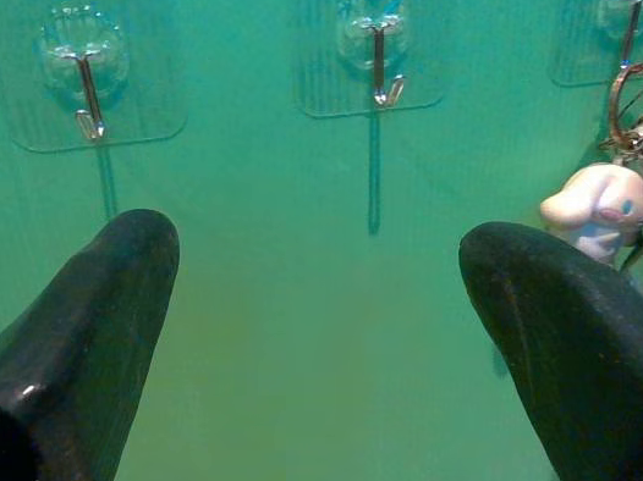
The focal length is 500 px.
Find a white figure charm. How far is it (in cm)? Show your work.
Pixel: (597, 214)
Edges: (565, 184), (639, 231)
Span in pixels = √((639 - 565)² + (231 - 184)²) = 88 px
True span ≈ 3.3 cm
Distance from the camera = focal length × true span / span in pixels = 500 × 3.3 / 88 = 18.8 cm
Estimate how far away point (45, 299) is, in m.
0.07
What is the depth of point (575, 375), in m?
0.07
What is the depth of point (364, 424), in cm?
22.3
